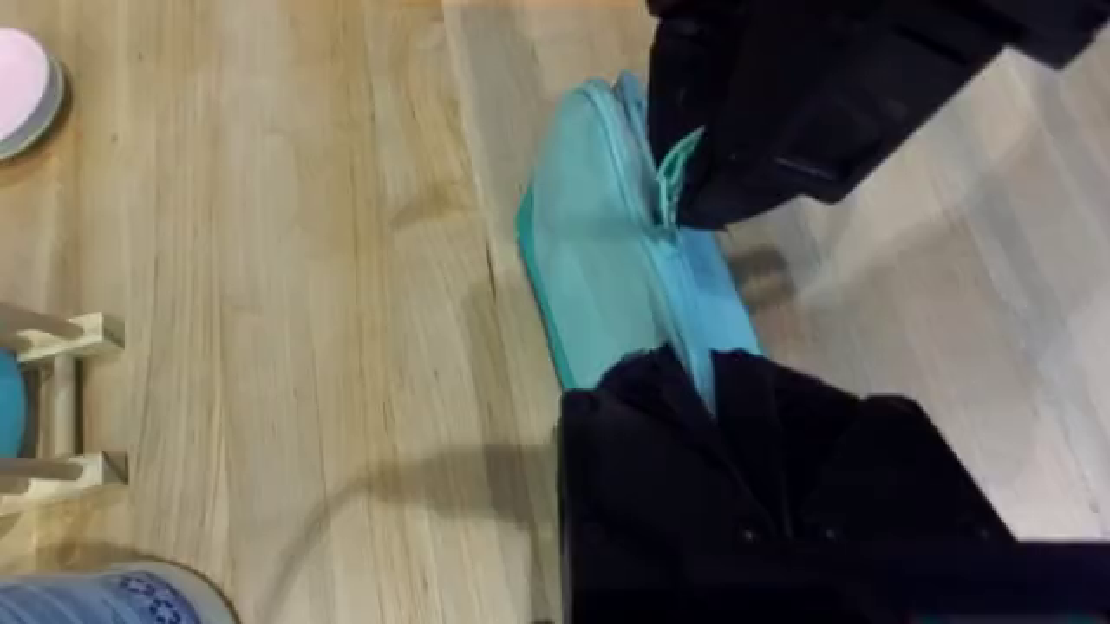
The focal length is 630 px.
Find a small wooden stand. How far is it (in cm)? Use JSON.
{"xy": [47, 340], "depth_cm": 29.9}
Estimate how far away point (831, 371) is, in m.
0.285
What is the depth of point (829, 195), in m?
0.155
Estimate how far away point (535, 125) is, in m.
0.332
